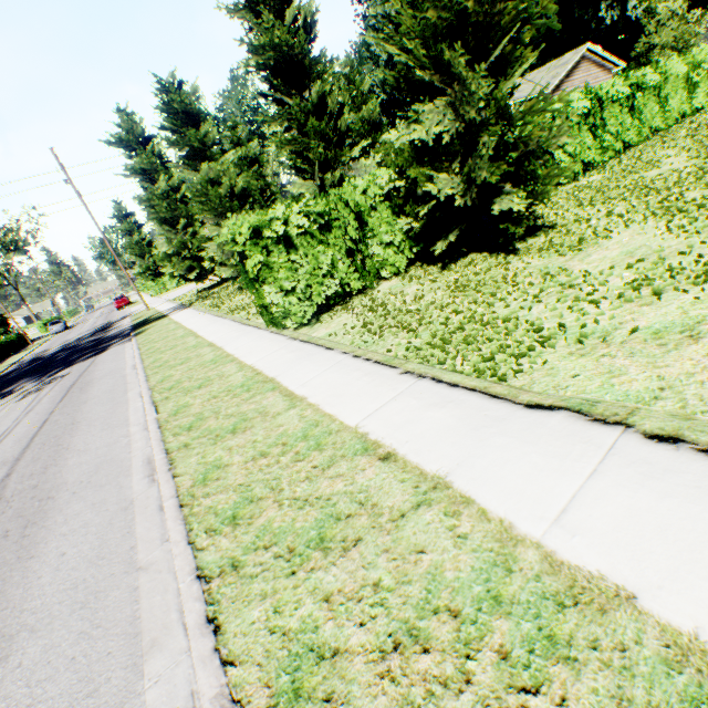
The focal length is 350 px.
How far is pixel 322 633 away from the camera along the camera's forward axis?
220cm

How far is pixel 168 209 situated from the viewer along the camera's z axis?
23344mm

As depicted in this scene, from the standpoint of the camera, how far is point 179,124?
15891mm

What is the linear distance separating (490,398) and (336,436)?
171 cm

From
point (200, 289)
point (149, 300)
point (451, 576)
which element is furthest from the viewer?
point (149, 300)

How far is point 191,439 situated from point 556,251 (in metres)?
7.63

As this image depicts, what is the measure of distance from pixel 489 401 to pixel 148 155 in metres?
29.1

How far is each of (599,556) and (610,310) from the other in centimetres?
359

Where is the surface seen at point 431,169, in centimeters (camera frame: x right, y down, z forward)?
(165, -390, 749)

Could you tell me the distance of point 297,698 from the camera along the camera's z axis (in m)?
1.94

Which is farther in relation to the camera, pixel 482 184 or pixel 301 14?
pixel 301 14

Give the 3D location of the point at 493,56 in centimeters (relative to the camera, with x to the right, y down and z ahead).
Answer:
(266, -565, 673)

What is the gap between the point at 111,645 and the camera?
9.09 ft

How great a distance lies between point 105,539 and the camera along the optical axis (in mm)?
3994

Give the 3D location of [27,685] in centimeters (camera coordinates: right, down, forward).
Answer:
(-250, 254, 271)

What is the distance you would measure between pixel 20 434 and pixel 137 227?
45.9 meters

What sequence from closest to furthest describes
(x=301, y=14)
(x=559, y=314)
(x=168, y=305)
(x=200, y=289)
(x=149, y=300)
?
(x=559, y=314) < (x=301, y=14) < (x=168, y=305) < (x=200, y=289) < (x=149, y=300)

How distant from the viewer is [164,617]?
2828 mm

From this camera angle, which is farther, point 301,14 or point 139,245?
point 139,245

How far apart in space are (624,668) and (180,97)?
2115cm

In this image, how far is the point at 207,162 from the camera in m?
15.9

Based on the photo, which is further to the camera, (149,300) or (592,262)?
(149,300)

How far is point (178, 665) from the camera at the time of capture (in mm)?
2453
